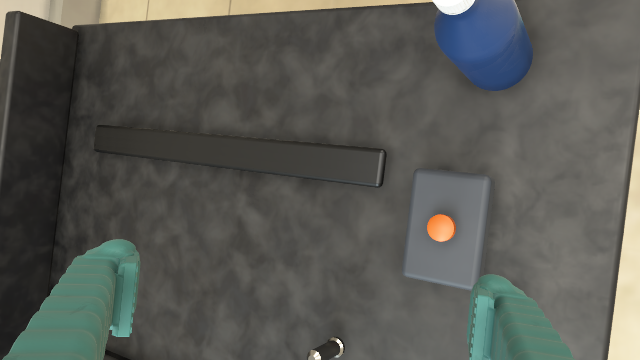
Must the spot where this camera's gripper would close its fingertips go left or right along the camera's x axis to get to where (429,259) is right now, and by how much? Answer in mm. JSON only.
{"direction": "right", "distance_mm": 134}

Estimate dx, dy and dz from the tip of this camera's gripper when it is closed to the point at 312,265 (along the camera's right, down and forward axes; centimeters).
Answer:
(-0.2, 4.8, 38.6)

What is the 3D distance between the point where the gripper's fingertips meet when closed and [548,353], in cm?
14.7

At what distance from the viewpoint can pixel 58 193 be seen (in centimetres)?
94.5

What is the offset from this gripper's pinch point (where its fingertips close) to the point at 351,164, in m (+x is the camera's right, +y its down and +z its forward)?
(0.049, -0.089, 0.350)

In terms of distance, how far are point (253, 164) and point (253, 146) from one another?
0.086 ft

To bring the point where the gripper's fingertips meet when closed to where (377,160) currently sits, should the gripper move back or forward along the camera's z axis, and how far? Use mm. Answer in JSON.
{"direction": "forward", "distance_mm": 333}

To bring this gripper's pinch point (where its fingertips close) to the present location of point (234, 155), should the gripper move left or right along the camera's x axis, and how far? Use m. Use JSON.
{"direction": "left", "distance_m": 0.118}

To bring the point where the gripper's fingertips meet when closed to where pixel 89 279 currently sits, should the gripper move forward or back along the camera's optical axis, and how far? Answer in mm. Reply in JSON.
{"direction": "back", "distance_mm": 78}

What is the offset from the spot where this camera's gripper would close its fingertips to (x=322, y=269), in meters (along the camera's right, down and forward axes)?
(0.012, 0.052, 0.378)

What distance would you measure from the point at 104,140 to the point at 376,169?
20.49 inches

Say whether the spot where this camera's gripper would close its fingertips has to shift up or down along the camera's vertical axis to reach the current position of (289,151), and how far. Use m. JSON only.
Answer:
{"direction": "up", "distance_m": 0.109}

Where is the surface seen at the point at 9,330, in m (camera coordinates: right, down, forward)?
(-0.556, 0.270, 0.892)

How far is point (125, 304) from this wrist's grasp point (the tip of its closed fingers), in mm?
100

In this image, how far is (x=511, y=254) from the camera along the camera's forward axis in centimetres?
55.9

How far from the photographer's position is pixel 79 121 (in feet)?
3.076

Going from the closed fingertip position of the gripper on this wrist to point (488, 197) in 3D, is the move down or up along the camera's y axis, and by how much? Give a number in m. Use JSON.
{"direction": "up", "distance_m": 0.050}

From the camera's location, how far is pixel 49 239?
0.939 m

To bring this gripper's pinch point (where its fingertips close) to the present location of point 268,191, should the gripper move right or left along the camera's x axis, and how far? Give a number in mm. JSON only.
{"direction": "left", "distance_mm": 66}

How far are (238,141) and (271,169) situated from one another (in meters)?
0.073
